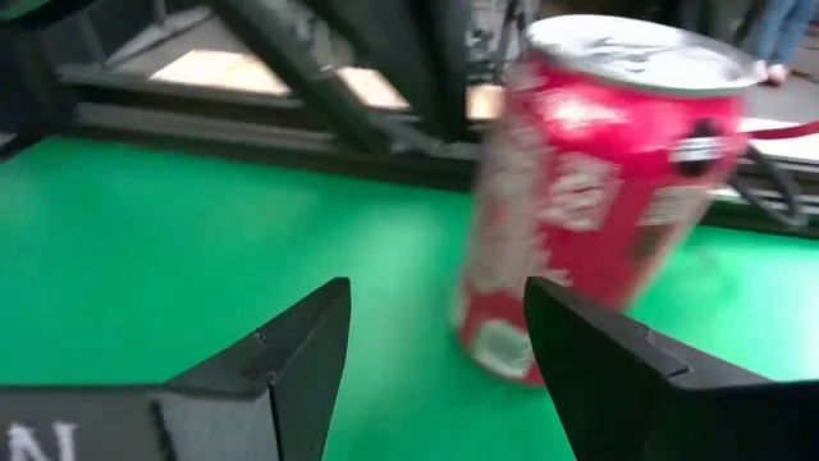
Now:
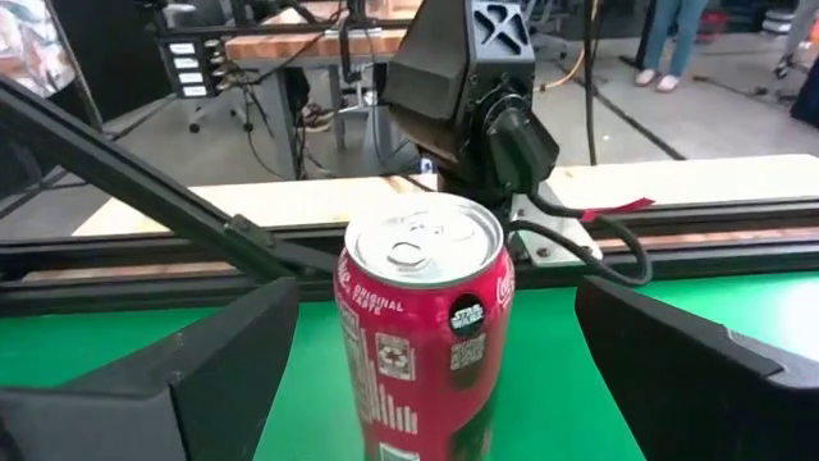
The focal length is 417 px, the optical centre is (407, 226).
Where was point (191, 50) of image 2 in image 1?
out of view
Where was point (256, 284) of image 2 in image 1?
[338, 154]
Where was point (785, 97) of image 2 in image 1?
out of view
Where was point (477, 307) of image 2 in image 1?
[713, 142]
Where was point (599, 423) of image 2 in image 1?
hidden
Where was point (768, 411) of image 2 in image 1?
on the gripper
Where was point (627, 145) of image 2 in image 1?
hidden
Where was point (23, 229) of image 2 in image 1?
hidden
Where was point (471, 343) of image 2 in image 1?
[686, 193]
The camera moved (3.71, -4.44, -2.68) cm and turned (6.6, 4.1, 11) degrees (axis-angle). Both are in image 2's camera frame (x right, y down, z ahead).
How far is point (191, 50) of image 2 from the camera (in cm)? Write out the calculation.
In image 1: out of view, so can't triangulate
Depth ~ 123.9 cm
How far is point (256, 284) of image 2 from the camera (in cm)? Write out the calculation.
In image 1: (338, 154)
Lens distortion: small
Corrected for the turn = (338, 154) rotated by (-6.6, -4.1, -11) degrees = (300, 219)
Disparity in y = 219 - 284 = -65 px
Pixels from centre = 219 - 226 = -7 px
Depth = (focal length * move down - pixels from centre * move ahead) / disparity = (417 * (-4.44) - (-7) * (-2.68)) / (-65) = (-1851.48 - 18.76) / (-65) = -1870.24 / (-65) = 28.8 cm
